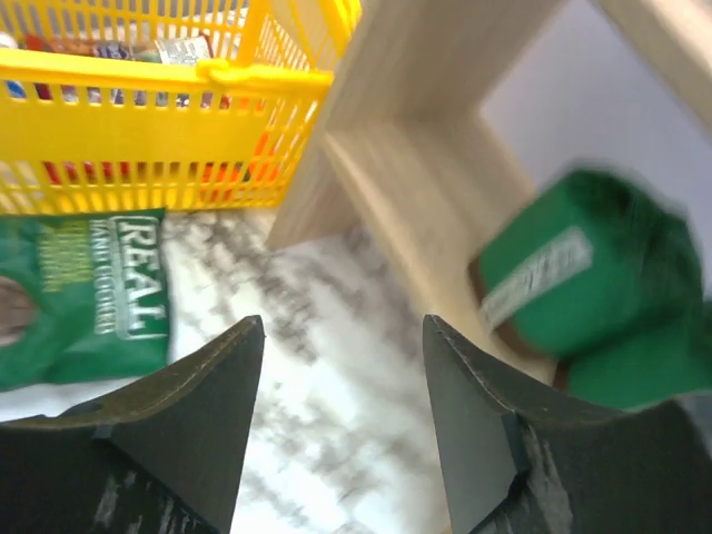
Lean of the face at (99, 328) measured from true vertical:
84°
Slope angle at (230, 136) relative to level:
83°
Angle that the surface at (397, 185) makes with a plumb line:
90°
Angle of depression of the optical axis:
54°
